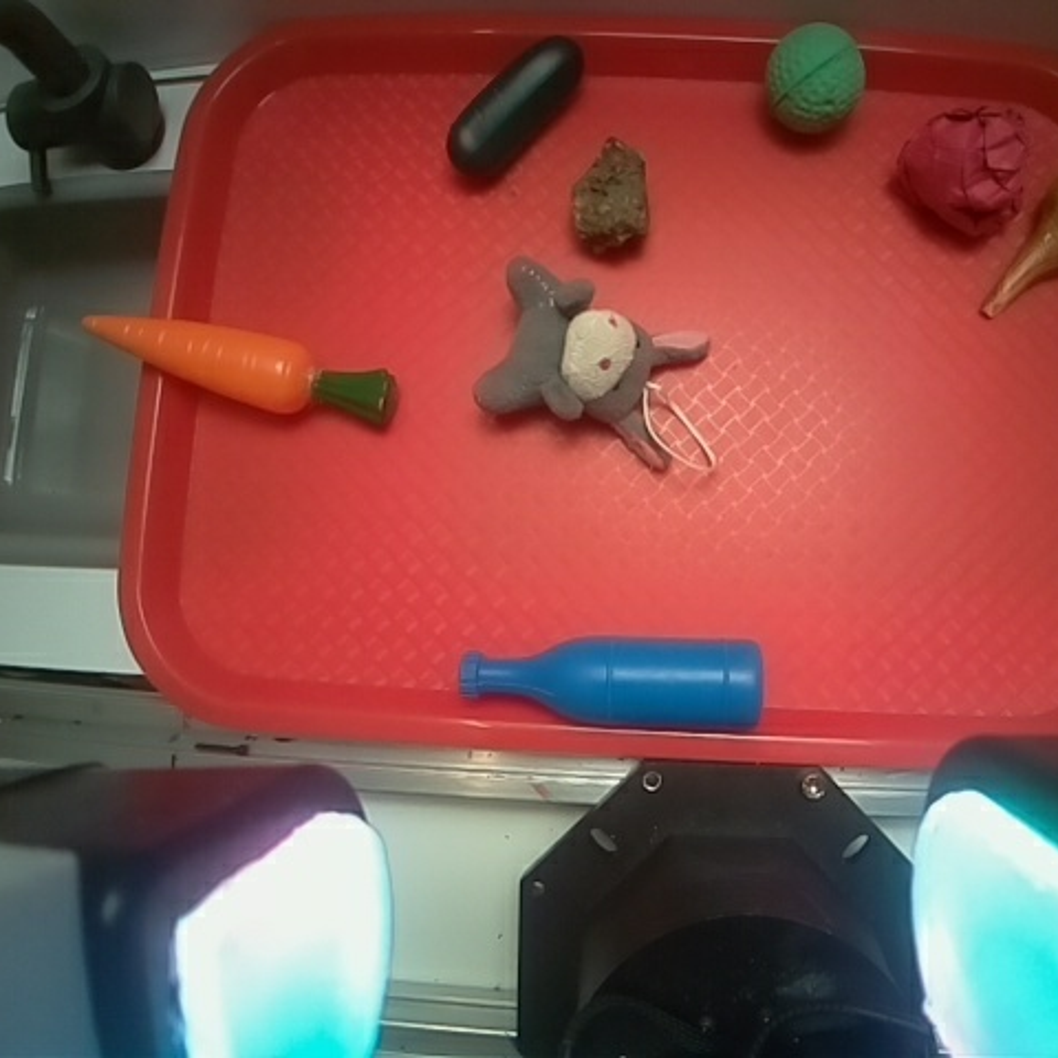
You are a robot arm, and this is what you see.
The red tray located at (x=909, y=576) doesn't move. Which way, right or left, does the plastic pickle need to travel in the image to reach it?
Right

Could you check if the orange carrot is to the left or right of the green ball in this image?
Left

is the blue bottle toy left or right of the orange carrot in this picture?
Right

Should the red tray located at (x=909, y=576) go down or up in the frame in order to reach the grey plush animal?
Up

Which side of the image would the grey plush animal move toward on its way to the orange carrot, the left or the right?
Left

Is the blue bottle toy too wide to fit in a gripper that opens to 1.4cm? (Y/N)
Y

